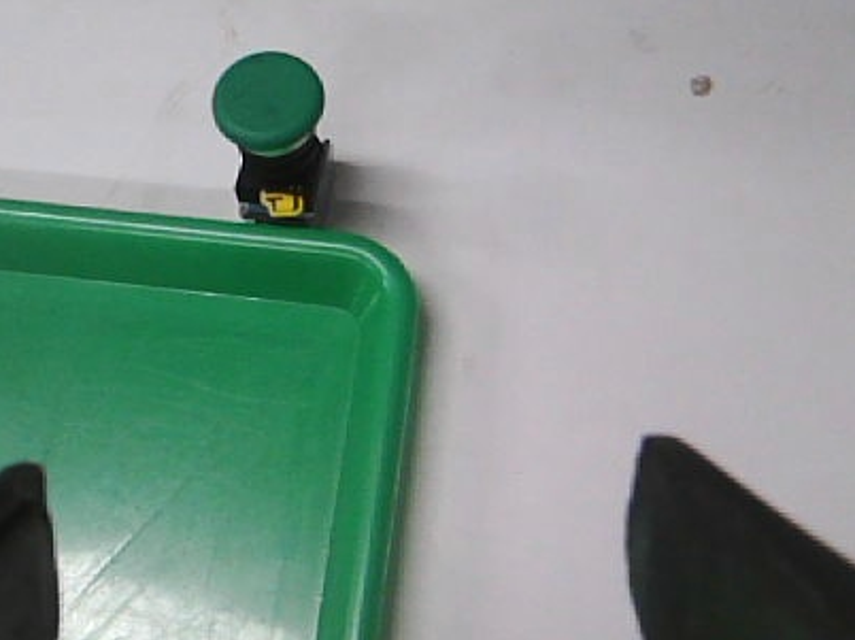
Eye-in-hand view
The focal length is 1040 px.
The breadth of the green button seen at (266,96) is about 37 mm.
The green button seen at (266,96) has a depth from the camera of 350 mm.
